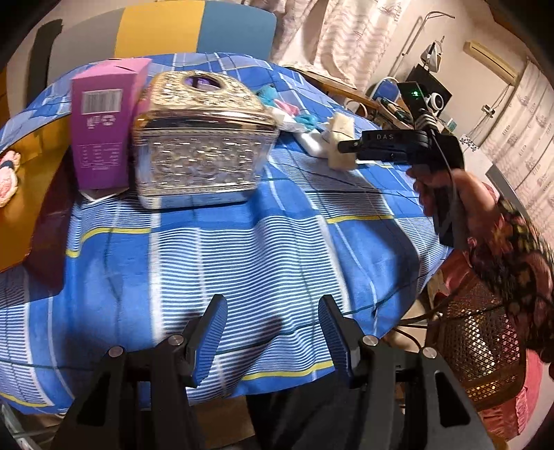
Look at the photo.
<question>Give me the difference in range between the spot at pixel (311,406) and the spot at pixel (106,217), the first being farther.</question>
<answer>25 mm</answer>
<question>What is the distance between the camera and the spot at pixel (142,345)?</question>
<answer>107 mm</answer>
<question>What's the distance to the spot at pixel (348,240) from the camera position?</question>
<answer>229 mm</answer>
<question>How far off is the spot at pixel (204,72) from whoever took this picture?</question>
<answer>187 mm</answer>
